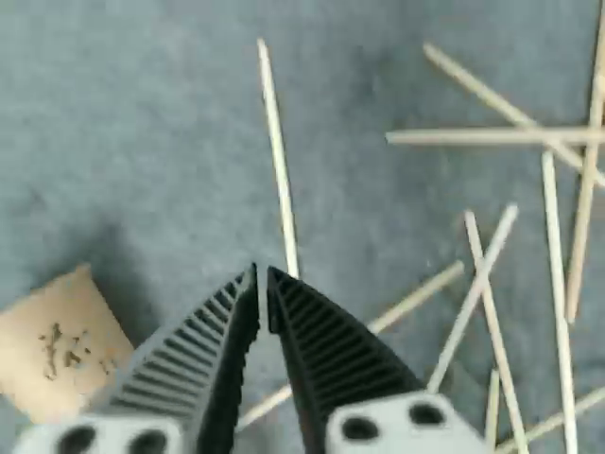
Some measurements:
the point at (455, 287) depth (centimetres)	23.7
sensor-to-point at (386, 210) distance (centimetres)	24.0
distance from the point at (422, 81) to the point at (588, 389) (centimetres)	19.0
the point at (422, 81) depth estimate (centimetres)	23.8
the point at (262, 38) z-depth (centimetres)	24.6
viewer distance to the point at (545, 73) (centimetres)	23.1
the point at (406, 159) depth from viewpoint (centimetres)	23.9
